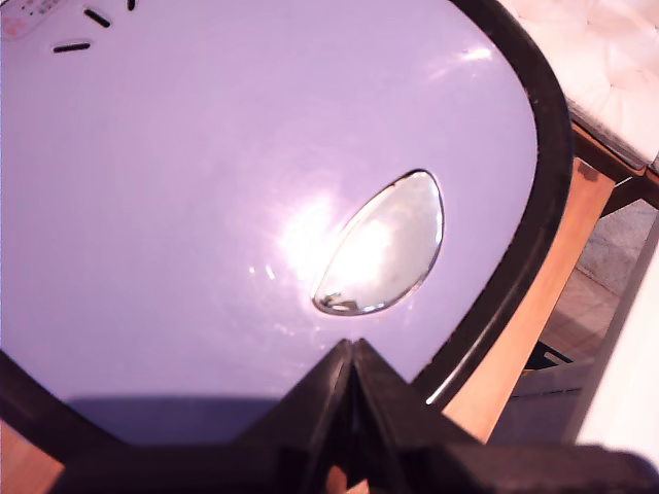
From the lens, the spot at [389, 479] is about 8.3 cm away.
The spot at [147, 478] appears at a camera distance of 5.4 cm.
A string stretched from the spot at [379, 392] to the spot at [462, 462] would measure 4.4 cm.
Seen from the camera, the spot at [462, 462] lies at a depth of 5.4 cm.
As for the spot at [355, 377] and the spot at [297, 425], the farther away is the spot at [355, 377].
From the lens, the spot at [379, 392] is about 9.8 cm away.
From the look of it, the spot at [180, 457] is 5.7 cm from the camera.
